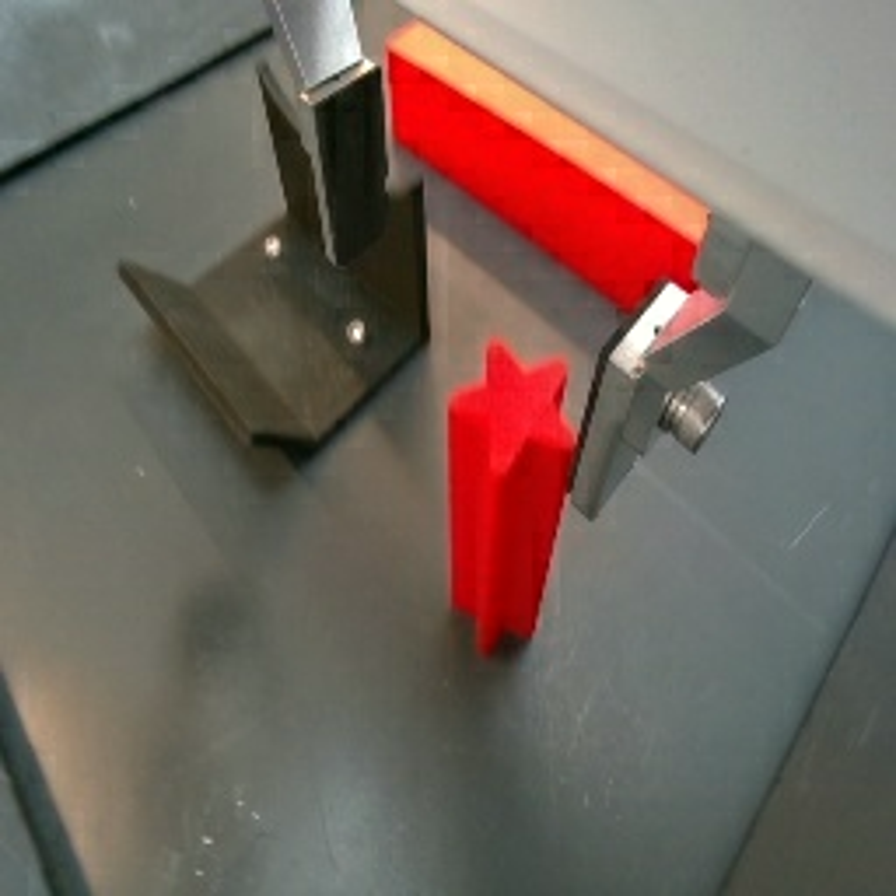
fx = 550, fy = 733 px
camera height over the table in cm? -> 21.5
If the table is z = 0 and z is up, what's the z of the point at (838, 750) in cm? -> 1.7
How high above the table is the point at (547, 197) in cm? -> 2.7
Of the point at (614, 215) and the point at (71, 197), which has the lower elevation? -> point at (71, 197)
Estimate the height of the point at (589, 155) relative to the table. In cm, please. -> 5.0
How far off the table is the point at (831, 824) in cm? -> 2.1
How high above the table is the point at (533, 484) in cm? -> 8.6
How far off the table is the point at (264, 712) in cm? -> 0.0
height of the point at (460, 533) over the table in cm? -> 5.0
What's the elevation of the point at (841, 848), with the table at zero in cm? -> 2.4
